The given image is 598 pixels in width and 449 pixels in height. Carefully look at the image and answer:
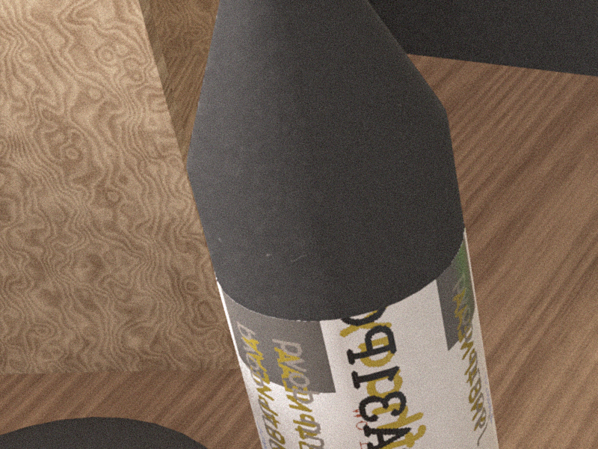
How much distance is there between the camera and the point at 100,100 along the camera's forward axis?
1.855 feet

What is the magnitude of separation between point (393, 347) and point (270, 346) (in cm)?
3.6

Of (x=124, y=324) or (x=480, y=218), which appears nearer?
(x=124, y=324)

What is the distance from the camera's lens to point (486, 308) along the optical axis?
2.085 ft

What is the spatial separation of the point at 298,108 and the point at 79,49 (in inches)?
7.84

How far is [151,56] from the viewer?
549 mm

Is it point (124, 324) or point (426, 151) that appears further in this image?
point (124, 324)

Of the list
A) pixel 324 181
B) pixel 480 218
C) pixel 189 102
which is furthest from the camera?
pixel 189 102

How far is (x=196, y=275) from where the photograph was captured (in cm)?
60.7

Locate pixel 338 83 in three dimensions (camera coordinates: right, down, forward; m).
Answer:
(0.010, -0.037, 0.377)

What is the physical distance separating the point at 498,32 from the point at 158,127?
55.6 cm

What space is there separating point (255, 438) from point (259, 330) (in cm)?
18.8

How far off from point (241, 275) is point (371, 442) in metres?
0.066

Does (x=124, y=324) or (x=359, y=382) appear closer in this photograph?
(x=359, y=382)

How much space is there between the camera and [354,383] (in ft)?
1.357

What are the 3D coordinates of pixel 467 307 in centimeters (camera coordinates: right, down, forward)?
(5.0, 2.5, 42.7)

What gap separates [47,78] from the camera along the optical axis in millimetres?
564

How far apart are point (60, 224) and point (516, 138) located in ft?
0.852

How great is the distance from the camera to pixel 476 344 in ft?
1.439

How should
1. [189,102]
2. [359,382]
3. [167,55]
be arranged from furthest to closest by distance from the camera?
[167,55] → [189,102] → [359,382]

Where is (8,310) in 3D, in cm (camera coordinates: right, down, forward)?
(-12.9, 3.8, 63.9)

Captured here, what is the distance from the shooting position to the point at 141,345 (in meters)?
0.636

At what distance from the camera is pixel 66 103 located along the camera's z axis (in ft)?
1.867
